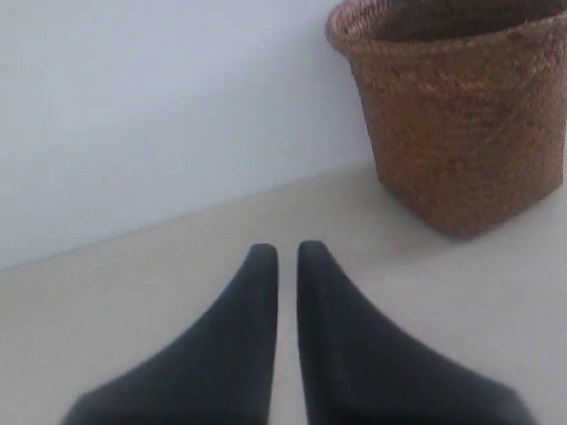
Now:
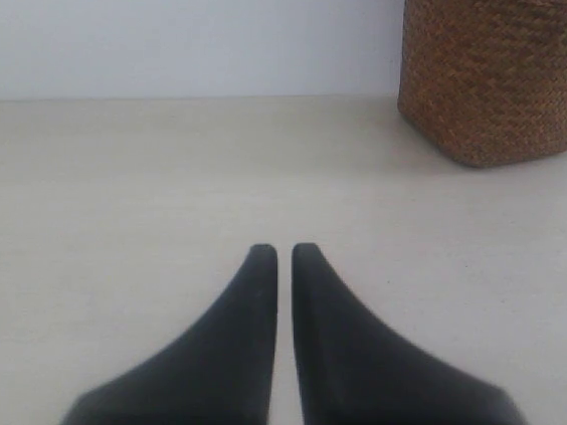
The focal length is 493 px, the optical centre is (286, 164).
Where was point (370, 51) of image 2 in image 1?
[338, 133]
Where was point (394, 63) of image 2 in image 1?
[364, 138]
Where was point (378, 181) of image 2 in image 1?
[377, 279]
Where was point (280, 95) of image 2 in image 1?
[264, 193]
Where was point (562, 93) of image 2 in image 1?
[528, 158]
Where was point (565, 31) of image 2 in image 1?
[514, 111]
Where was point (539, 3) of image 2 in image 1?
[482, 95]
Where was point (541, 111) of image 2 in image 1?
[512, 178]
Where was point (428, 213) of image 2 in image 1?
[433, 308]
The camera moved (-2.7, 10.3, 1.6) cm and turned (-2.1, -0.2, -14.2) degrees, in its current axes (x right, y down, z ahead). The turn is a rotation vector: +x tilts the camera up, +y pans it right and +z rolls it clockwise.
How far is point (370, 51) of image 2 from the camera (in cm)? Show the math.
Match in image 1: (338, 133)
Lens distortion: small
Corrected for the turn = (338, 133) rotated by (2.1, 0.2, 14.2) degrees = (348, 129)
Disparity in y = 129 − 51 = 78 px
Pixels from centre = 129 − 164 = -35 px
Depth = (focal length × move down − pixels from centre × move ahead) ÷ disparity = (493 × 10.3 − (-35) × 1.6) ÷ 78 = (5077.9 − (-56)) ÷ 78 = 5133.9 ÷ 78 = 65.8 cm
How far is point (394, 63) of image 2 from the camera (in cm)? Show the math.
Match in image 1: (364, 138)
Lens distortion: small
Corrected for the turn = (364, 138) rotated by (2.1, 0.2, 14.2) degrees = (372, 140)
Disparity in y = 140 − 63 = 77 px
Pixels from centre = 140 − 164 = -24 px
Depth = (focal length × move down − pixels from centre × move ahead) ÷ disparity = (493 × 10.3 − (-24) × 1.6) ÷ 77 = (5077.9 − (-38.4)) ÷ 77 = 5116.3 ÷ 77 = 66.4 cm
